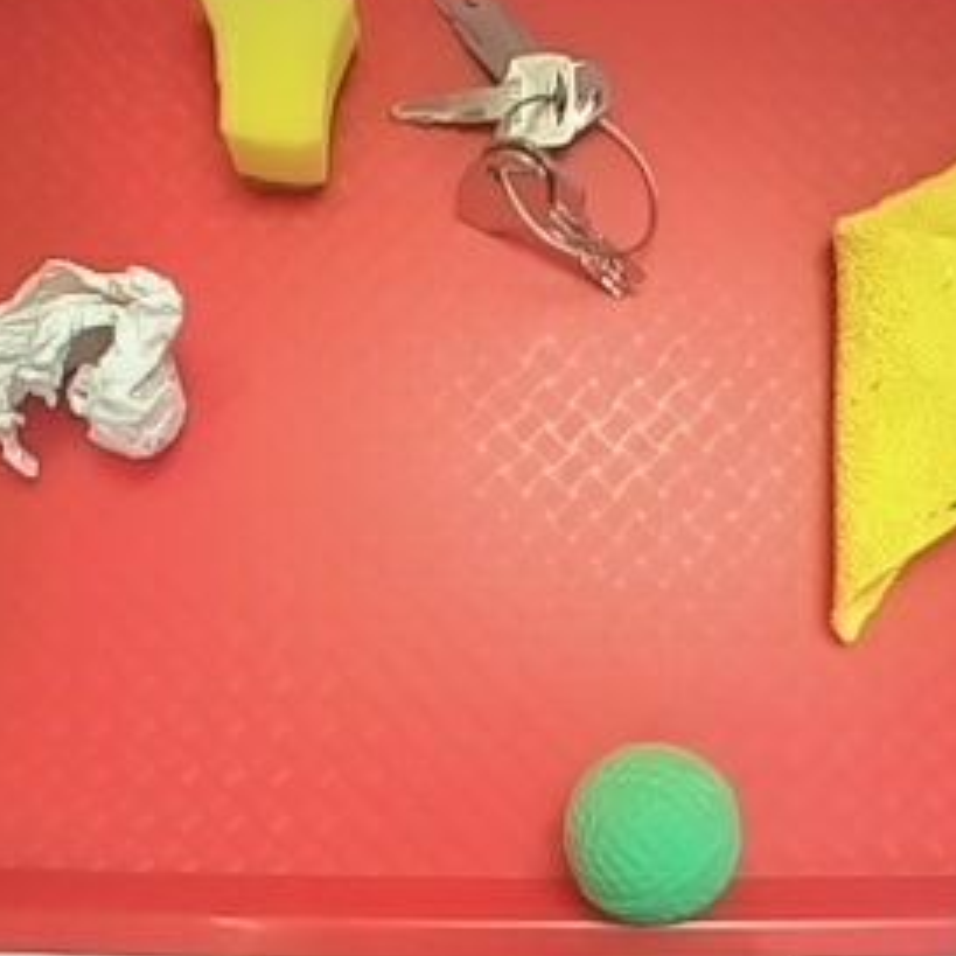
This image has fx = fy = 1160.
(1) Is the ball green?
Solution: Yes, the ball is green.
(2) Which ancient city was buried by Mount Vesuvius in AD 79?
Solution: Pompeii was buried by the eruption of Mount Vesuvius.
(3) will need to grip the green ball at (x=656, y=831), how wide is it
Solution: About 1.6 inches, judging by the image.
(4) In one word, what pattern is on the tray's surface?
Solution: Woven
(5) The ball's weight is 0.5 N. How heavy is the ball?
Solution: 0.5 N
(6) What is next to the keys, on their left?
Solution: A yellow block-like object is next to the keys.
